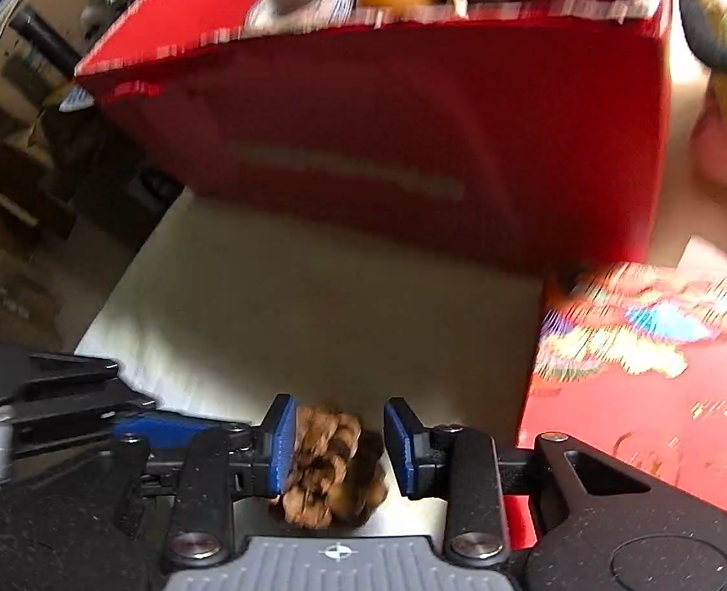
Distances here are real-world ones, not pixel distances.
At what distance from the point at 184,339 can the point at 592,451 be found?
24.2 centimetres

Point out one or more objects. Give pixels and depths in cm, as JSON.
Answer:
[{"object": "flat red packet", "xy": [643, 385], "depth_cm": 12.2}, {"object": "red box", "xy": [405, 128], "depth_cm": 14.7}]

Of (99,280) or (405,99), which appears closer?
(405,99)

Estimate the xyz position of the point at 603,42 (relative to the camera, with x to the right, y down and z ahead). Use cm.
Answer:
(5.2, -5.4, 8.3)

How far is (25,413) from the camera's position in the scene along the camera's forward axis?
13.8 centimetres

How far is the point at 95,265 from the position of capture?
5.919 ft

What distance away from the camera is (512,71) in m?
0.105

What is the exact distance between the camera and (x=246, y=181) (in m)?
0.258

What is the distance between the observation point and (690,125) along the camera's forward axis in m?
0.192

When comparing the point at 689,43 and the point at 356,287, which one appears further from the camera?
the point at 356,287

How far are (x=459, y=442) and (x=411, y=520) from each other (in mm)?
96

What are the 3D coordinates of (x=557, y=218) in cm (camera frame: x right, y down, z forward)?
(6.6, -2.6, 15.1)

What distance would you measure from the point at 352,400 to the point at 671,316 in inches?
5.38

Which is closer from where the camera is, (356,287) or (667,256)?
(667,256)

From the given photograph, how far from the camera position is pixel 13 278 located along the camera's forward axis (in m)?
1.727

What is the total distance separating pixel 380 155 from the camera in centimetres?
16.9

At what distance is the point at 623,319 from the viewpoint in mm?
133
